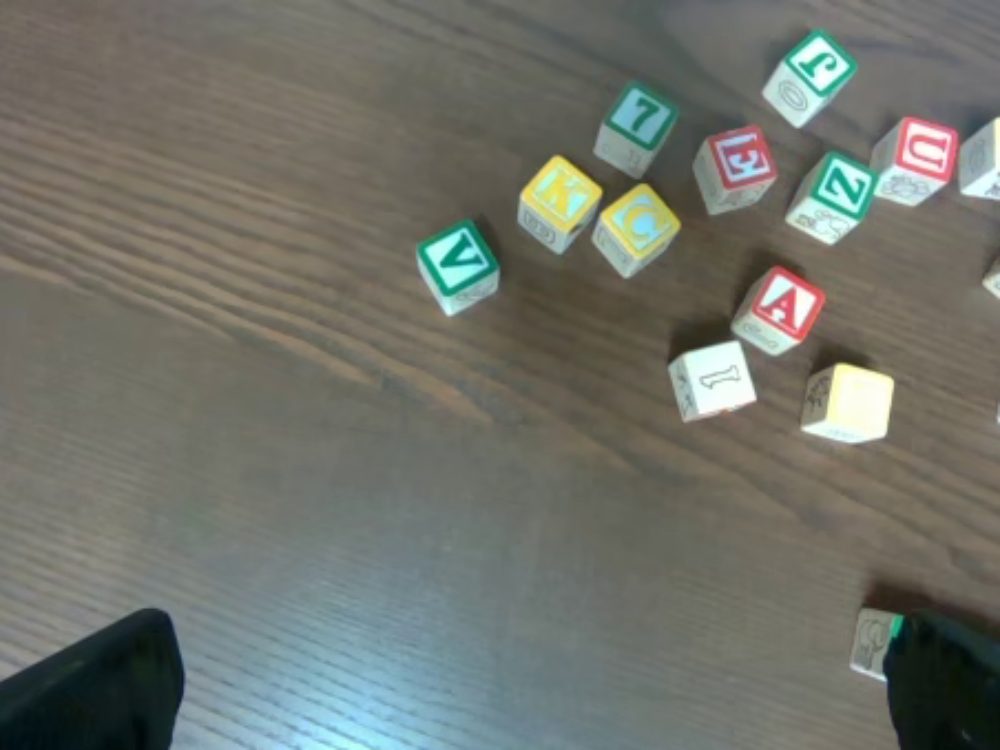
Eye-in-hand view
Q1. Operator question: how far should I jog the arm left/right and up/down to center on the block located at (815, 74)?
A1. 0.149 m right, 0.060 m up

Q2. Give the distance from the end effector fingertips to the yellow cube located at (848, 390).
A2. around 0.292 m

Q3. Along the direction of approach, how far does the block located at (815, 74) lie ahead of the tips?
A3. around 0.336 m

